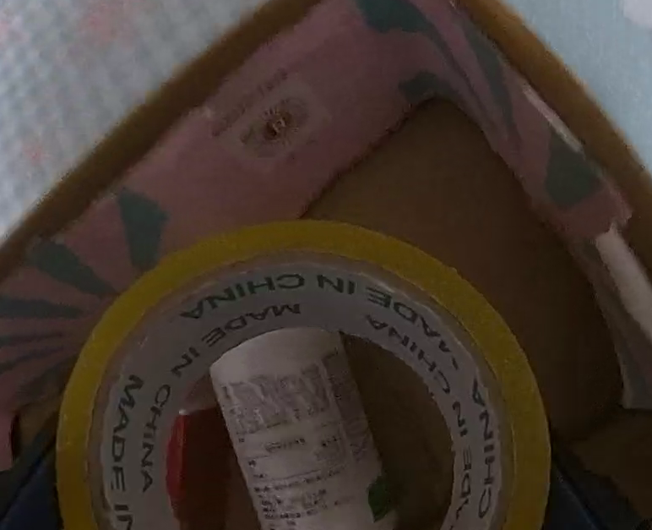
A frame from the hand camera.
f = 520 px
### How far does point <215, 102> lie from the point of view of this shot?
4.9 in

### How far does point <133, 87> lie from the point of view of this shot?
9.3 in

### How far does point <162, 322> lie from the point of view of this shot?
3.8 in

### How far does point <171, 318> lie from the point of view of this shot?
3.9 in

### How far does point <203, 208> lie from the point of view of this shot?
6.4 in

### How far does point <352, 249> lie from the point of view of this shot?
3.9 in

